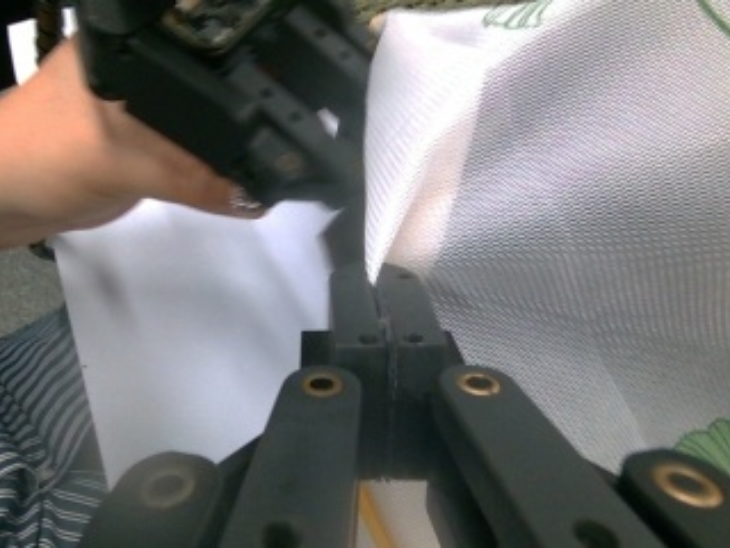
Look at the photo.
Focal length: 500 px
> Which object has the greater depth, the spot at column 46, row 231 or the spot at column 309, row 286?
The spot at column 309, row 286.
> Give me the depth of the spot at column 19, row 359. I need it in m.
About 0.369 metres.
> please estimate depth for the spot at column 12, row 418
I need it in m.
About 0.339 metres.
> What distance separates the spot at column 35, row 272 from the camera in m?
About 1.105 metres.
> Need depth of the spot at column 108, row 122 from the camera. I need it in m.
About 0.159 metres.
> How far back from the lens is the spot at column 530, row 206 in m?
About 0.116 metres.
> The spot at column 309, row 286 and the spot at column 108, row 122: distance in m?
About 0.149 metres.
